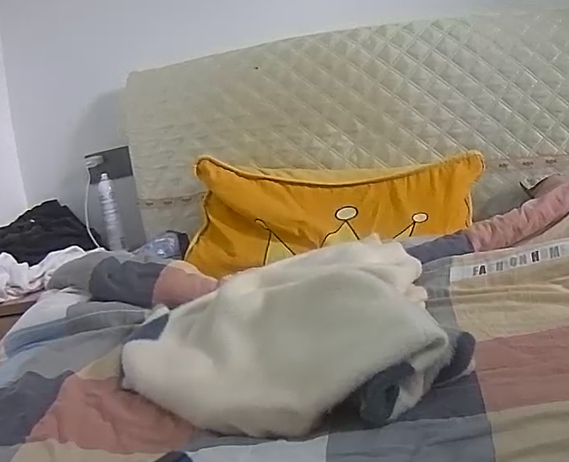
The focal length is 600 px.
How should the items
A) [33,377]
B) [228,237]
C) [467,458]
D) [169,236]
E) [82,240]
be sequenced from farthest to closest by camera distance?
1. [82,240]
2. [169,236]
3. [228,237]
4. [33,377]
5. [467,458]

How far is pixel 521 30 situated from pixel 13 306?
4.544 ft

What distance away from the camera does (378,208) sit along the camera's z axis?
1.241 metres

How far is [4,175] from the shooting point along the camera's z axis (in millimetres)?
1747

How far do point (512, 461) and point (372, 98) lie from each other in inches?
41.95

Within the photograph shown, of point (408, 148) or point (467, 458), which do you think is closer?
point (467, 458)

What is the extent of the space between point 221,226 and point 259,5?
0.636 meters

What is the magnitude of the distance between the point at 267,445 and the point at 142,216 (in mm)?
1133

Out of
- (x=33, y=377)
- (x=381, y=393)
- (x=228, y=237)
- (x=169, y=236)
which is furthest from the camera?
(x=169, y=236)

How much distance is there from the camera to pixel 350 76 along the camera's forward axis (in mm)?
1390

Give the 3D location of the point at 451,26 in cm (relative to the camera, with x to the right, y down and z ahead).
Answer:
(37.5, -49.3, 131.1)

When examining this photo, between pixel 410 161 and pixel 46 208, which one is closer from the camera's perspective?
pixel 410 161

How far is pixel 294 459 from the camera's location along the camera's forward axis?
0.522m

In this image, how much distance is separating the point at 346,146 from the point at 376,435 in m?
0.970

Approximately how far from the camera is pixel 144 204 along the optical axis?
5.211ft

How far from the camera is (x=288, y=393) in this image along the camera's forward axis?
0.599 m

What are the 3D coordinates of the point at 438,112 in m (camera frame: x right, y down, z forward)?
(0.351, -0.285, 1.343)

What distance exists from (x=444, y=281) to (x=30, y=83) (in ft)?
4.867

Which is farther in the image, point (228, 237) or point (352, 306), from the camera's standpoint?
point (228, 237)

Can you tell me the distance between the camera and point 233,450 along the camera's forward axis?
0.575 meters

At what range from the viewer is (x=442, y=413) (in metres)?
0.546

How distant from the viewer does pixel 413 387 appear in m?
0.562

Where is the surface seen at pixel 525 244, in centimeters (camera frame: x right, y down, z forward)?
(41.8, 1.7, 97.4)
